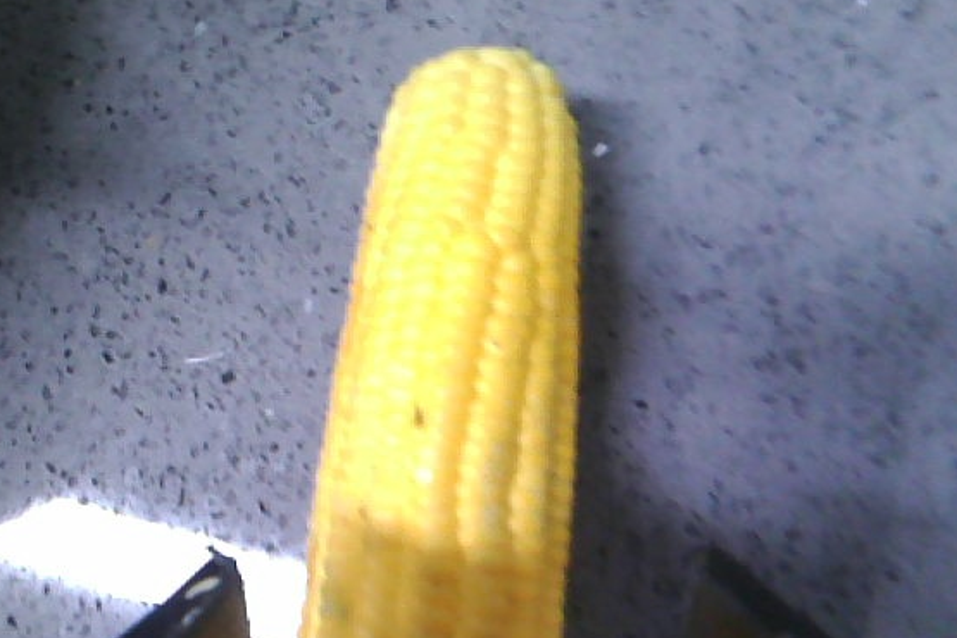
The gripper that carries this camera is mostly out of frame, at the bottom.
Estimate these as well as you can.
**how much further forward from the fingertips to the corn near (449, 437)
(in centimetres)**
3.0 centimetres

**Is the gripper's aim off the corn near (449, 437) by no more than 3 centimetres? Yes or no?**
yes

